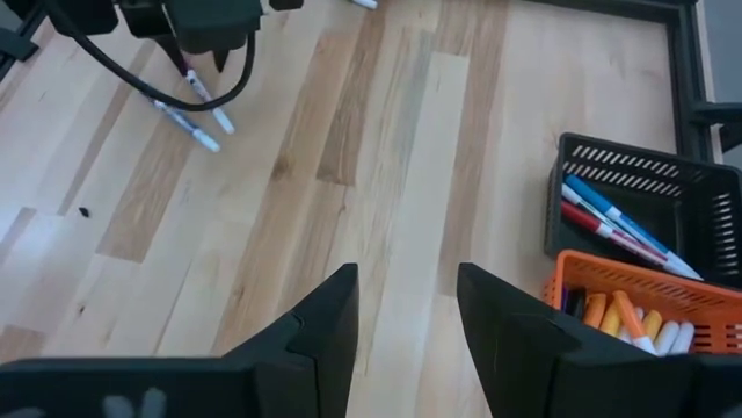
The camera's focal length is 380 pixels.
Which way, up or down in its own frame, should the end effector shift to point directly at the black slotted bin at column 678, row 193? Down.
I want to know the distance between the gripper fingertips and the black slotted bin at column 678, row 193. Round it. Around 38 cm.
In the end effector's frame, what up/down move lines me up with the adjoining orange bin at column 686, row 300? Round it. Down 12 cm.
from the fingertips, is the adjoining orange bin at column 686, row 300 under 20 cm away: Nope.
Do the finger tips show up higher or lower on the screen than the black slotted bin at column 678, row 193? Lower.
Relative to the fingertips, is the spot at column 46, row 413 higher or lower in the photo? Lower.
